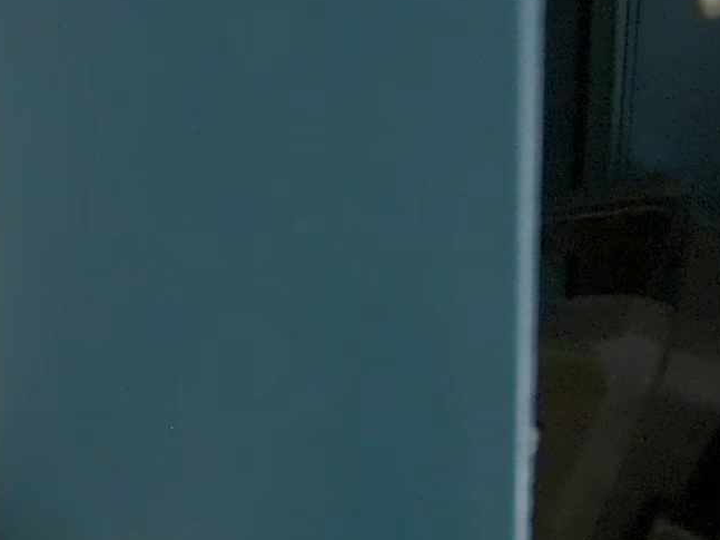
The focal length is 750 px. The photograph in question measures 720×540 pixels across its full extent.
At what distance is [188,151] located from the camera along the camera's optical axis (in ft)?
0.21

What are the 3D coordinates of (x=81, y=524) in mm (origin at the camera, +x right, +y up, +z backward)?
(-32, -28, -81)

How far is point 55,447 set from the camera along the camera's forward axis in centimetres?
7.8

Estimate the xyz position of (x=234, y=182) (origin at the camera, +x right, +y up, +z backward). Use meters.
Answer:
(-0.011, 0.007, -0.063)

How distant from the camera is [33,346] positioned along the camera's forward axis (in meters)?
0.07

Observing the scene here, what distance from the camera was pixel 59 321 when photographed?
0.238 feet

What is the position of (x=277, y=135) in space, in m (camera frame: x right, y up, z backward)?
(-0.007, 0.010, -0.061)

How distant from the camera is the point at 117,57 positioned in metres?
0.06

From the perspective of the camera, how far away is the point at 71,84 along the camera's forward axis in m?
0.07

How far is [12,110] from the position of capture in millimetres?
67

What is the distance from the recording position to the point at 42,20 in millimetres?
64

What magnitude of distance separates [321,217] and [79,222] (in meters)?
0.02

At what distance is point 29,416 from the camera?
0.08 m
